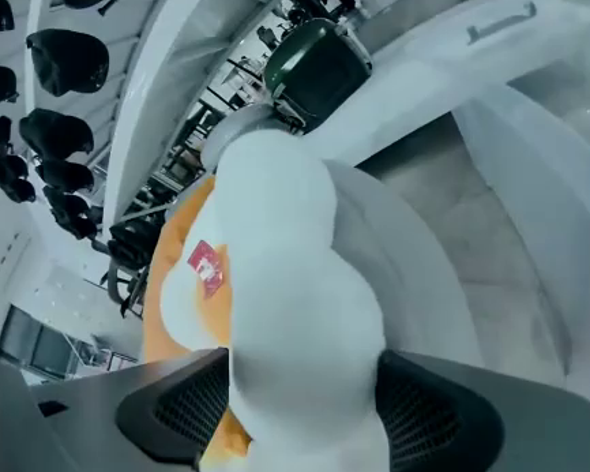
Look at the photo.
Along the camera's viewing axis, the surface at (211, 149) is 28 inches out.
The camera sees the surface at (183, 326) at a depth of 10 inches.
The surface at (361, 130) sits 17 inches from the camera.
Weighing the surface at (421, 173) against the surface at (162, 277) for camera distance, the nearer is the surface at (162, 277).
In the real scene, the surface at (162, 277) and the surface at (361, 130) are separated by 21 inches, point to point.
The 3D distance between the surface at (183, 326) and the surface at (421, 173) comes to 22 inches.
The z-distance from the camera to the surface at (451, 205) is 14 inches.
The segment joining the surface at (451, 205) and the surface at (211, 149) has a length of 30 inches.
